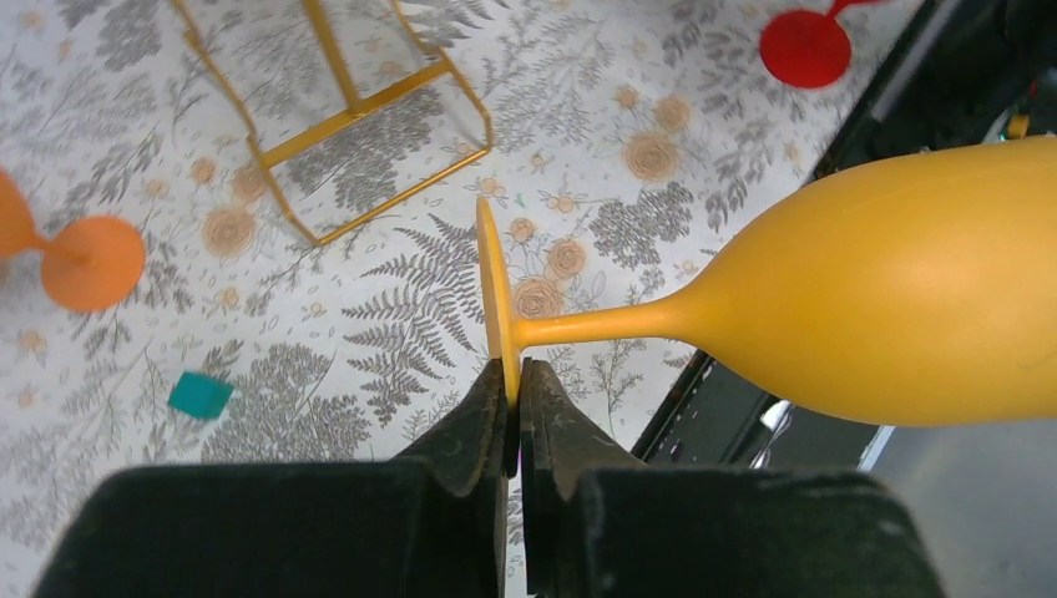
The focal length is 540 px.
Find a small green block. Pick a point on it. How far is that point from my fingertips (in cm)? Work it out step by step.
Where the fingertips would meet: pixel (523, 372), depth ≈ 14.9 cm
Small green block: pixel (200, 395), depth ≈ 35.1 cm
Ahead = object depth - fingertip depth = 35.1 - 14.9 = 20.2 cm
Right of the fingertips ≈ -21.7 cm
Down from the fingertips ≈ 4.1 cm
Straight-line distance = √(ahead² + right² + down²) = √(20.2² + (-21.7)² + 4.1²) = 29.9 cm
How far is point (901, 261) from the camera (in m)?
0.13
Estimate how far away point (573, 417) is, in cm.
9.8
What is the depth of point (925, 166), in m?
0.14
